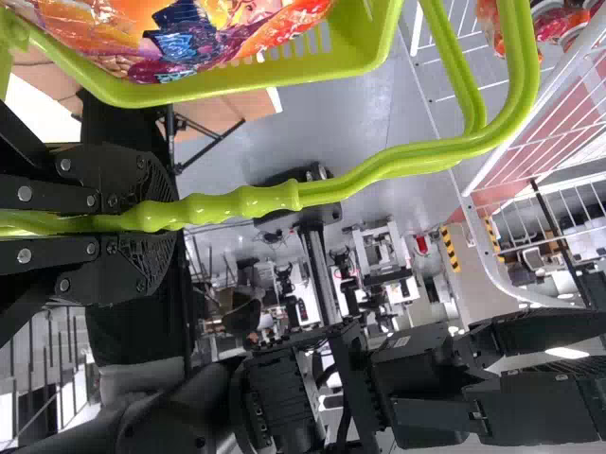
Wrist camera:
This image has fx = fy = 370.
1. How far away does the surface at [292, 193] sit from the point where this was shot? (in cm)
approx. 16.6 cm
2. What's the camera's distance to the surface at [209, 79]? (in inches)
approx. 12.7 in
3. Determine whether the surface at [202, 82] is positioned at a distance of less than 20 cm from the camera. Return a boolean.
false
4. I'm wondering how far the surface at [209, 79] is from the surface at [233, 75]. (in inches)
approx. 0.8 in
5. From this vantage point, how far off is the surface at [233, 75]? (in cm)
approx. 32.6 cm
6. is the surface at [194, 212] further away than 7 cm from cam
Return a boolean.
true
